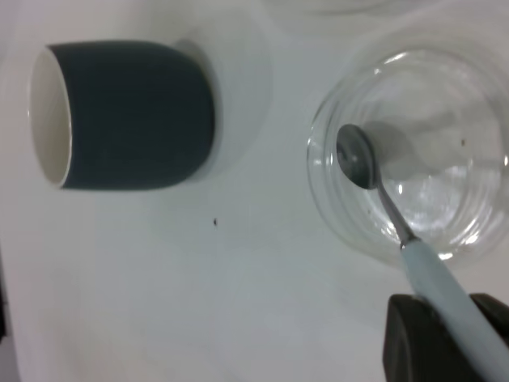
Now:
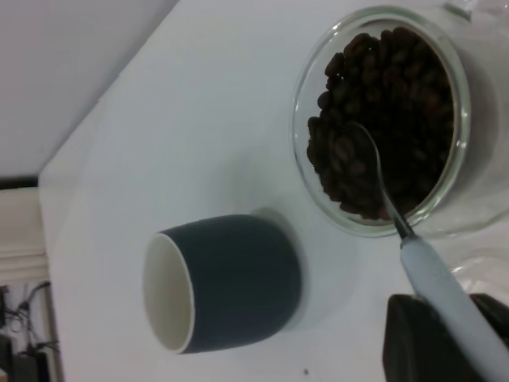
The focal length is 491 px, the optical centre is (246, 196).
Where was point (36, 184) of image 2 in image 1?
out of view
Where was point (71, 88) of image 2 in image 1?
out of view
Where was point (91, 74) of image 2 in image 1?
out of view
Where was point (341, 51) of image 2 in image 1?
out of view
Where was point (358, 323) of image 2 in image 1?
[267, 160]
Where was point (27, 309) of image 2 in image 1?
out of view
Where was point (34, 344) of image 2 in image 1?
out of view
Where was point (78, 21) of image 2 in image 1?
out of view
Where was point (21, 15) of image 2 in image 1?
out of view
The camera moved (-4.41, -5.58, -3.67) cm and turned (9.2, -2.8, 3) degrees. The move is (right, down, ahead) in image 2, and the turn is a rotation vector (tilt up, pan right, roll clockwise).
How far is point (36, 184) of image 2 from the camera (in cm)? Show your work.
Match in image 1: out of view, so can't triangulate
Estimated depth: about 94.8 cm
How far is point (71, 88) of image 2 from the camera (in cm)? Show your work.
Match in image 1: out of view, so can't triangulate
Estimated depth: about 61.1 cm
